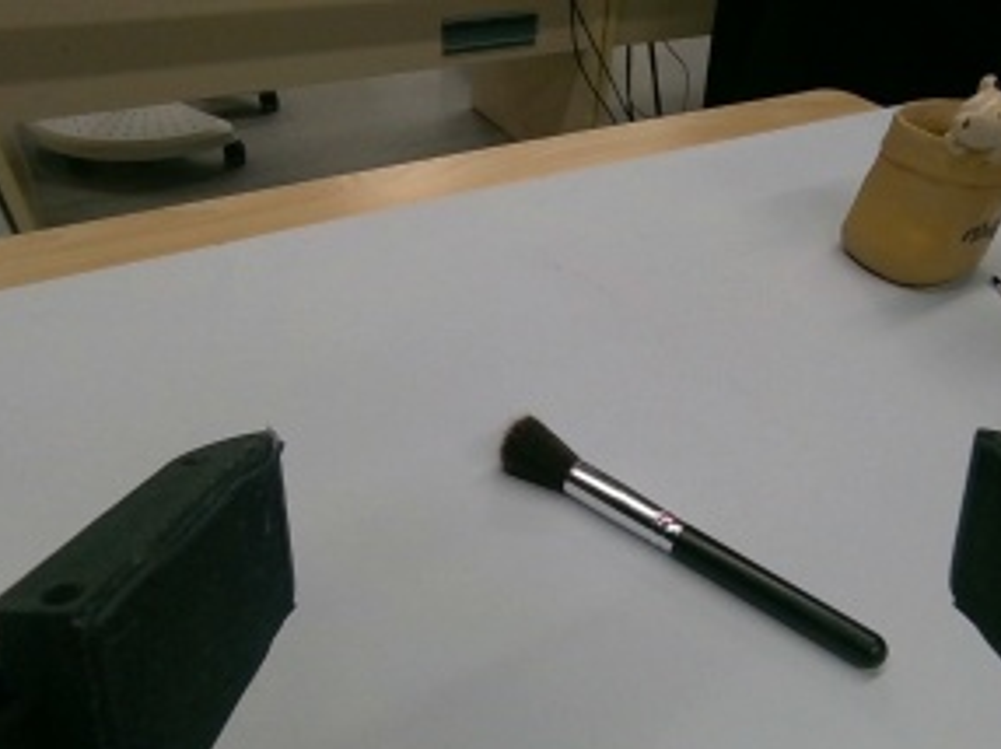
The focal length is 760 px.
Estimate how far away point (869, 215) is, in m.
0.412
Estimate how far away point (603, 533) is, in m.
0.274
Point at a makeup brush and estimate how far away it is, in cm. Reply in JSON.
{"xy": [694, 554], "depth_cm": 25.9}
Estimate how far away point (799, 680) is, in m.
0.234
